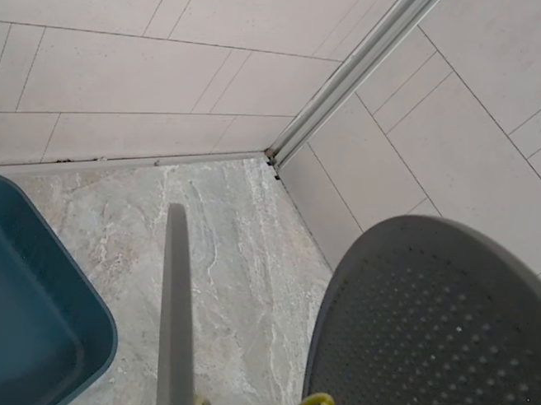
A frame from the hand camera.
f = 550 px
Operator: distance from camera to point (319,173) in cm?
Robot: 100.8 cm
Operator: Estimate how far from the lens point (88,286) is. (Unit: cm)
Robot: 55.0 cm
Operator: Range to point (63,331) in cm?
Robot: 57.1 cm
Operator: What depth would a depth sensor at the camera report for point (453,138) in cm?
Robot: 85.9 cm
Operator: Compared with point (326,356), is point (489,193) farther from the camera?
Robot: yes
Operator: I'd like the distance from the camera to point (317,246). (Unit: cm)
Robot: 94.6 cm
